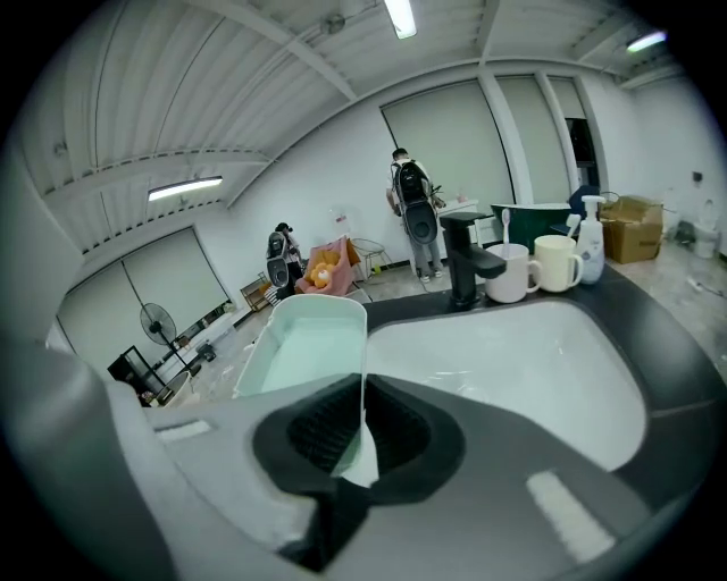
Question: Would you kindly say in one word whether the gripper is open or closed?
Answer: Closed

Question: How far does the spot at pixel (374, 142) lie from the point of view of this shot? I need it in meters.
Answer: about 2.12 meters

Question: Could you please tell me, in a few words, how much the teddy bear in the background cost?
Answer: Sorry, I can't tell its price.

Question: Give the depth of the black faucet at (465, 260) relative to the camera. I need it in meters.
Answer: about 0.24 meters

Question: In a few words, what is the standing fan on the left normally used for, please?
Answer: Moving air to cool people

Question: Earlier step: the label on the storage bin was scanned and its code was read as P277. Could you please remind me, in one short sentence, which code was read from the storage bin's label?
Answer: The code read from the label was P277.

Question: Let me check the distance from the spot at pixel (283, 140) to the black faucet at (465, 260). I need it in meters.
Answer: about 3.60 meters

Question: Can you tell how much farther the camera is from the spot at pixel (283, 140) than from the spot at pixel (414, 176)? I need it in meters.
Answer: about 0.67 meters

